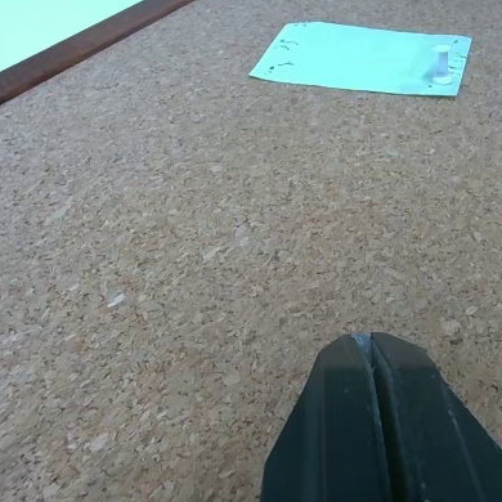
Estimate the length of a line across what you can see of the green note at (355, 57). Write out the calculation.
Actual span ≈ 7.6 cm
Opposite edges: (266, 49), (464, 68)
Apparent span = √((464 − 266)² + (68 − 49)²) = 199 px
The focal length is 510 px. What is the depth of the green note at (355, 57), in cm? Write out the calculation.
Distance = focal length × actual span / apparent span = 510 × 7.6 / 199 = 19.5 cm
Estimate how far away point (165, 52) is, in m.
0.20
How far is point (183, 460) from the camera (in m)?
0.09
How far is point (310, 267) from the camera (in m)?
0.12
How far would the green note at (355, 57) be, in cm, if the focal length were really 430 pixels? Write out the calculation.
Distance = focal length × actual span / apparent span = 430 × 7.6 / 199 = 16.4 cm
